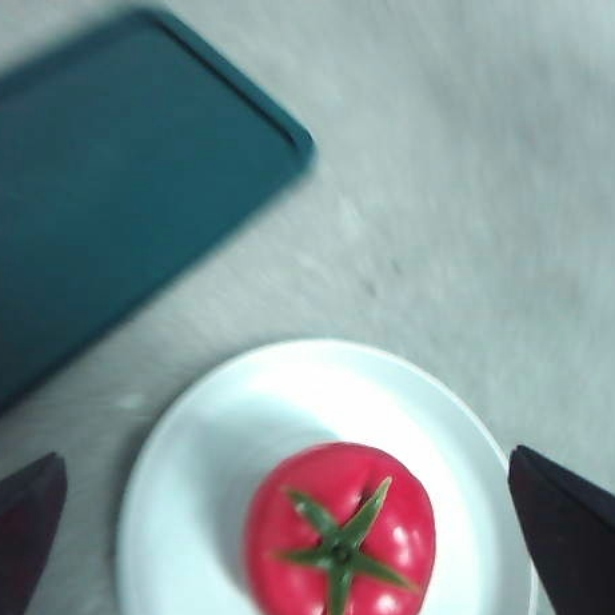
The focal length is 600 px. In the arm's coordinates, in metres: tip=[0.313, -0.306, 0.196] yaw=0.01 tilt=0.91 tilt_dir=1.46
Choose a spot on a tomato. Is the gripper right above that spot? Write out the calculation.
Tomato: pixel (340, 519)
Going straight down, the gripper lands at: (243, 574)
Error right in the image: about 0.035 m
Error up in the image: about 0.017 m
Image right, in the arm's axes = (cos(yaw), sin(yaw)) = (cos(0.01), sin(0.01)) = (1.000, 0.010)
Image up, in the arm's axes = (-sin(yaw), cos(yaw)) = (-0.010, 1.000)
Move = error right * image right + error up * image up = 0.035 * (1.000, 0.010) + 0.017 * (-0.010, 1.000) = (0.035, 0.017) m
New position = tip + move = (0.313, -0.306) + (0.035, 0.017) = (0.348, -0.289) m
Distance to move = sqrt(0.035^2 + 0.017^2) = 0.039 m
Lined up (within 0.02 m)? 0.039 >= 0.02, so no
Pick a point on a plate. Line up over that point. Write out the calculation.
Plate: pixel (282, 399)
Going straight down, the gripper lands at: (243, 574)
Error right in the image: about 0.019 m
Error up in the image: about 0.087 m
Image right, in the arm's axes = (cos(yaw), sin(yaw)) = (cos(0.01), sin(0.01)) = (1.000, 0.010)
Image up, in the arm's axes = (-sin(yaw), cos(yaw)) = (-0.010, 1.000)
Move = error right * image right + error up * image up = 0.019 * (1.000, 0.010) + 0.087 * (-0.010, 1.000) = (0.018, 0.087) m
New position = tip + move = (0.313, -0.306) + (0.018, 0.087) = (0.331, -0.219) m
Distance to move = sqrt(0.018^2 + 0.087^2) = 0.089 m
Already lined up (within 0.02 m)? 0.089 >= 0.02, so no
